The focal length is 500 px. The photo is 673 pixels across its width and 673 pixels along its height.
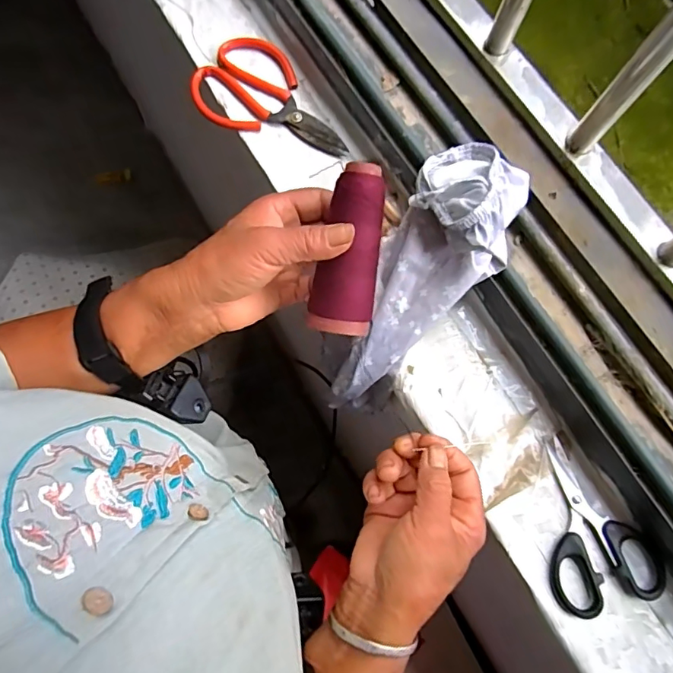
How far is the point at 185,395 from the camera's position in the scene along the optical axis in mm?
342

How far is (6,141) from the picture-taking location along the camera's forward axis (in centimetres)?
133.6

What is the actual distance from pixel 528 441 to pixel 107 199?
131.2cm

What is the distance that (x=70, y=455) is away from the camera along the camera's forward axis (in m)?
0.260

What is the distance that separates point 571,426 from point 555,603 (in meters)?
0.122

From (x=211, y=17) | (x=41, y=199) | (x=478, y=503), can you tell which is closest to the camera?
(x=478, y=503)

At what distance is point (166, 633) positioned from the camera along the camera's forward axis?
23.9 cm

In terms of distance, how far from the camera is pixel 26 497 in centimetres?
22.9

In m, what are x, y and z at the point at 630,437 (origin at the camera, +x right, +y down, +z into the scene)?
(0.202, 0.070, 0.353)

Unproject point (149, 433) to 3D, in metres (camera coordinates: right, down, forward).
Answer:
(-0.116, 0.060, 0.303)

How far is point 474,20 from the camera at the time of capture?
457 mm

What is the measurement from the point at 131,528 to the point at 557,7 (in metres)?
1.998

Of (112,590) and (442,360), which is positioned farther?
(442,360)

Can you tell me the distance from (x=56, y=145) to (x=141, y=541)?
143.2 centimetres

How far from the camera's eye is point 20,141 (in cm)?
133.7

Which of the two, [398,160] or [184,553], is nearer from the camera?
[184,553]

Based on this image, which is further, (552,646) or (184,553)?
(552,646)

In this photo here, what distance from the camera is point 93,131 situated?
53.07 inches

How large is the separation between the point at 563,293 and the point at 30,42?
5.434 ft

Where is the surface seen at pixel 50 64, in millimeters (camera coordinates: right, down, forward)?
(-848, -807, 1431)

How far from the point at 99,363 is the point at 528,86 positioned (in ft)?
1.377

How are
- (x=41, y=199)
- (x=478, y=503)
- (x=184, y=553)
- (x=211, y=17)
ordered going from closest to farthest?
(x=184, y=553), (x=478, y=503), (x=211, y=17), (x=41, y=199)

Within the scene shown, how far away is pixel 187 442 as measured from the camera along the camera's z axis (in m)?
0.326
